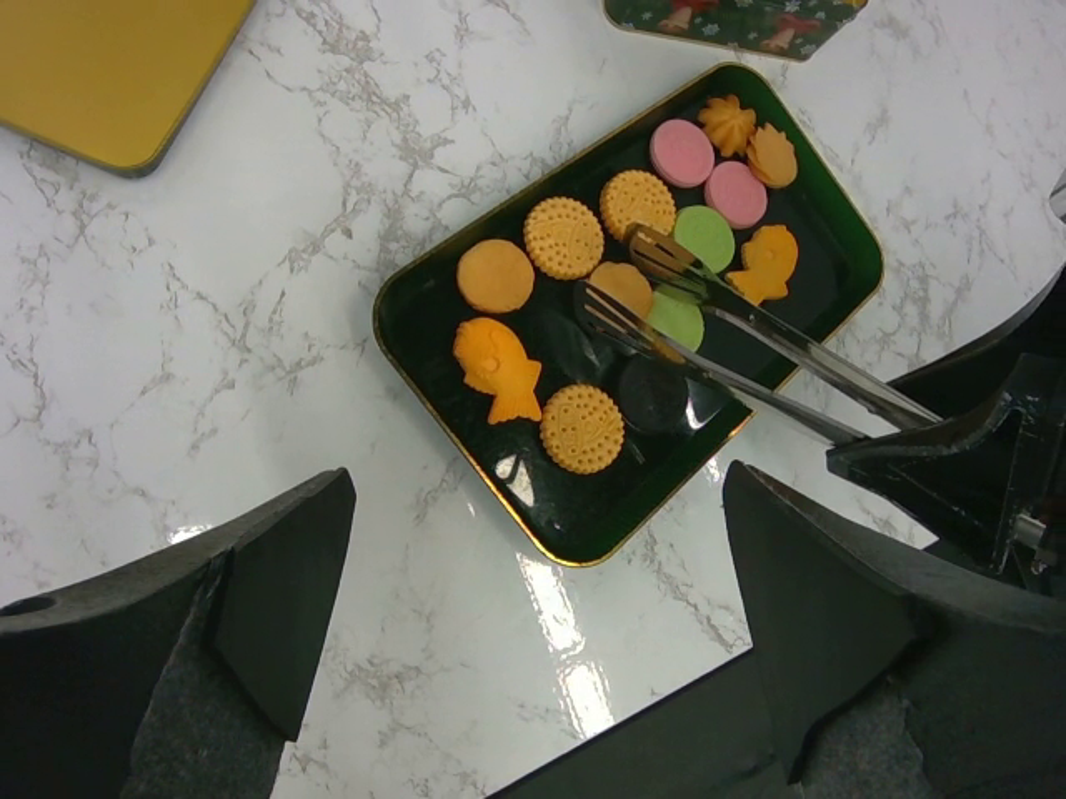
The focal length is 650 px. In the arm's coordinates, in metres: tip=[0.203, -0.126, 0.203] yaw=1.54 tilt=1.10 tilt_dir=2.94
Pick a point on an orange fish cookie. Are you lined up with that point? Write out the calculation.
Orange fish cookie: pixel (490, 353)
Going straight down, the gripper lands at: (418, 510)
Offset right in the picture ≈ 0.032 m
Offset up in the picture ≈ 0.080 m
Picture right, in the arm's axes = (cos(yaw), sin(yaw)) = (cos(1.54), sin(1.54)) = (0.031, 1.000)
Picture up, in the arm's axes = (-sin(yaw), cos(yaw)) = (-1.000, 0.031)
Move = offset right × picture right + offset up × picture up = 0.032 × (0.031, 1.000) + 0.080 × (-1.000, 0.031) = (-0.079, 0.034) m
New position = tip + move = (0.203, -0.126) + (-0.079, 0.034) = (0.124, -0.092) m
Length of the move = √((-0.079)² + 0.034²) = 0.086 m
Lined up (within 0.02 m)? 0.086 ≥ 0.02, so no
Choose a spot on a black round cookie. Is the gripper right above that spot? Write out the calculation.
Black round cookie: pixel (653, 392)
Going straight down, the gripper lands at: (418, 510)
Offset right in the picture ≈ 0.128 m
Offset up in the picture ≈ 0.067 m
Picture right, in the arm's axes = (cos(yaw), sin(yaw)) = (cos(1.54), sin(1.54)) = (0.031, 1.000)
Picture up, in the arm's axes = (-sin(yaw), cos(yaw)) = (-1.000, 0.031)
Move = offset right × picture right + offset up × picture up = 0.128 × (0.031, 1.000) + 0.067 × (-1.000, 0.031) = (-0.063, 0.130) m
New position = tip + move = (0.203, -0.126) + (-0.063, 0.130) = (0.140, 0.004) m
Length of the move = √((-0.063)² + 0.130²) = 0.144 m
Lined up (within 0.02 m)? 0.144 ≥ 0.02, so no
